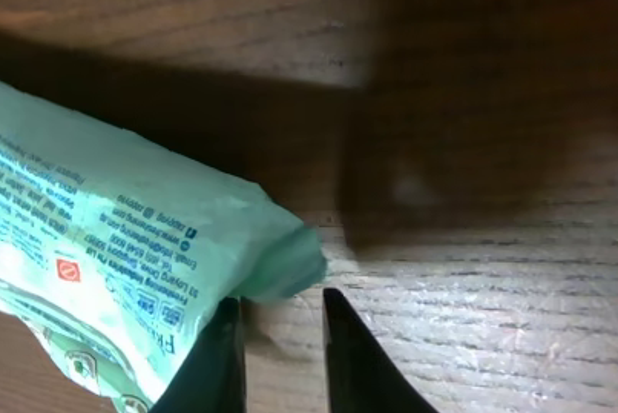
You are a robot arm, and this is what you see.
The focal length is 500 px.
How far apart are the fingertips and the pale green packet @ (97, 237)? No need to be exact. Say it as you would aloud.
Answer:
Four centimetres
